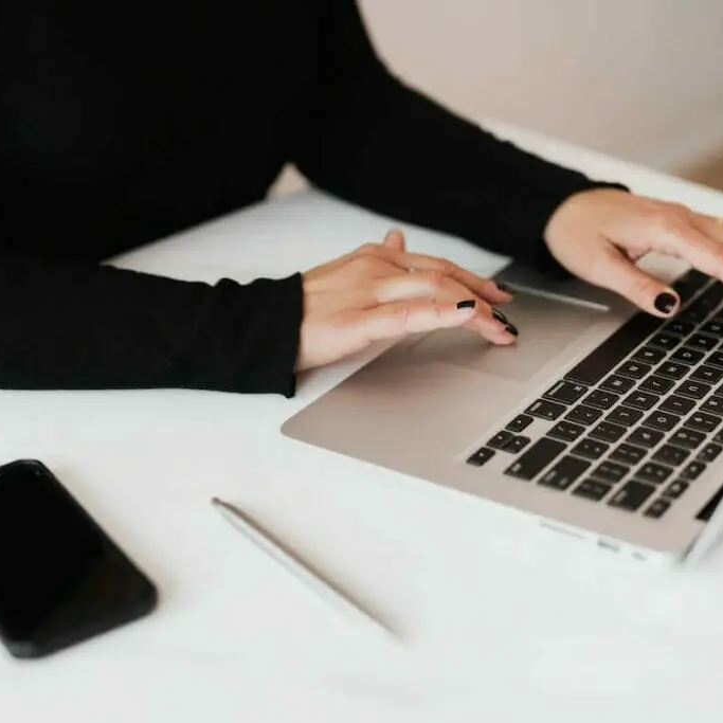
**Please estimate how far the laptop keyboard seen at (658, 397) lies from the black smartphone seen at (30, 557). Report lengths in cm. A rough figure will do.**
39 cm

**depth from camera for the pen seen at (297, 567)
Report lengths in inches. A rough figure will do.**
40 in

